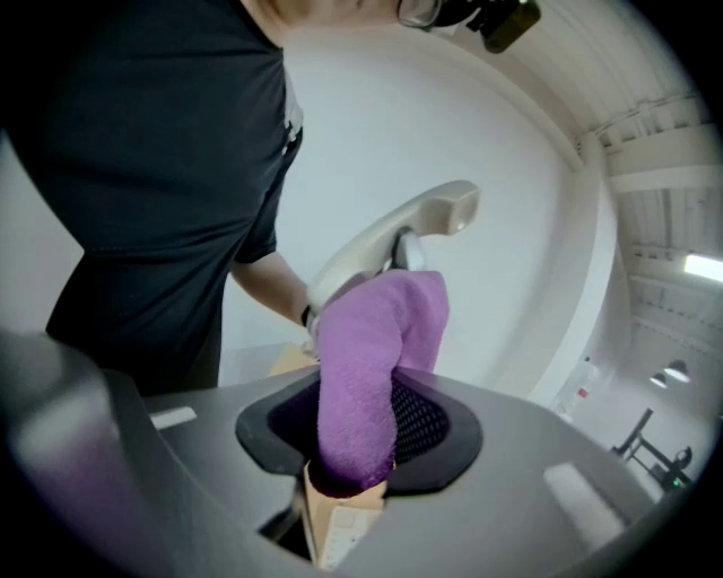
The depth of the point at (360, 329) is 9 centimeters.
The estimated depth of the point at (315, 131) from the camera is 56 centimeters.
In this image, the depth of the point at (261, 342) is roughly 73 centimeters.
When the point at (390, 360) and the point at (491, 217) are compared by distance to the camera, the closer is the point at (390, 360).
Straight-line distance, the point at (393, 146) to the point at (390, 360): 82 centimeters.
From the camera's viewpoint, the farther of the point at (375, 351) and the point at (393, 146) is the point at (393, 146).
